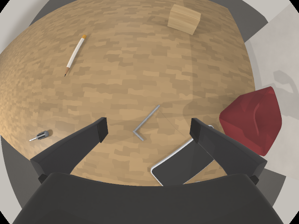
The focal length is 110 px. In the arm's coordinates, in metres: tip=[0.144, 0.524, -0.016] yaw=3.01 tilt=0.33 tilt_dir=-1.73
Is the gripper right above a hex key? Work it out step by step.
Hex key: pixel (144, 122)
Where the gripper would land: (148, 124)
Offset right in the picture ≈ -0.008 m
Offset up in the picture ≈ 0.005 m
Picture right, in the arm's axes = (cos(yaw), sin(yaw)) = (cos(3.01), sin(3.01)) = (-0.991, 0.131)
Picture up, in the arm's axes = (-sin(yaw), cos(yaw)) = (-0.131, -0.991)
Move = offset right · picture right + offset up · picture up = -0.008 · (-0.991, 0.131) + 0.005 · (-0.131, -0.991) = (0.007, -0.006) m
New position = tip + move = (0.144, 0.524) + (0.007, -0.006) = (0.151, 0.518) m
Length of the move = √(0.007² + (-0.006)²) = 0.009 m
Lined up (within 0.02 m)? 0.009 < 0.02, so yes
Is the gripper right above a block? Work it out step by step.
Block: pixel (183, 19)
Where the gripper would land: (148, 124)
Offset right in the picture ≈ 0.072 m
Offset up in the picture ≈ 0.214 m
Picture right, in the arm's axes = (cos(yaw), sin(yaw)) = (cos(3.01), sin(3.01)) = (-0.991, 0.131)
Picture up, in the arm's axes = (-sin(yaw), cos(yaw)) = (-0.131, -0.991)
Move = offset right · picture right + offset up · picture up = 0.072 · (-0.991, 0.131) + 0.214 · (-0.131, -0.991) = (-0.099, -0.203) m
New position = tip + move = (0.144, 0.524) + (-0.099, -0.203) = (0.045, 0.321) m
Length of the move = √((-0.099)² + (-0.203)²) = 0.226 m
Lined up (within 0.02 m)? 0.226 ≥ 0.02, so no
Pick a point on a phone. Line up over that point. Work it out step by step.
Phone: pixel (182, 164)
Where the gripper would land: (148, 124)
Offset right in the picture ≈ 0.060 m
Offset up in the picture ≈ -0.072 m
Picture right, in the arm's axes = (cos(yaw), sin(yaw)) = (cos(3.01), sin(3.01)) = (-0.991, 0.131)
Picture up, in the arm's axes = (-sin(yaw), cos(yaw)) = (-0.131, -0.991)
Move = offset right · picture right + offset up · picture up = 0.060 · (-0.991, 0.131) + (-0.072) · (-0.131, -0.991) = (-0.050, 0.079) m
New position = tip + move = (0.144, 0.524) + (-0.050, 0.079) = (0.094, 0.603) m
Length of the move = √((-0.050)² + 0.079²) = 0.093 m
Lined up before the move (within 0.02 m)? 0.093 ≥ 0.02, so no
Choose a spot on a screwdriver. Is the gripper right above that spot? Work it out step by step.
Screwdriver: pixel (41, 135)
Where the gripper would land: (148, 124)
Offset right in the picture ≈ -0.254 m
Offset up in the picture ≈ -0.038 m
Picture right, in the arm's axes = (cos(yaw), sin(yaw)) = (cos(3.01), sin(3.01)) = (-0.991, 0.131)
Picture up, in the arm's axes = (-sin(yaw), cos(yaw)) = (-0.131, -0.991)
Move = offset right · picture right + offset up · picture up = -0.254 · (-0.991, 0.131) + (-0.038) · (-0.131, -0.991) = (0.257, 0.004) m
New position = tip + move = (0.144, 0.524) + (0.257, 0.004) = (0.401, 0.528) m
Length of the move = √(0.257² + 0.004²) = 0.257 m
Lined up (within 0.02 m)? 0.257 ≥ 0.02, so no
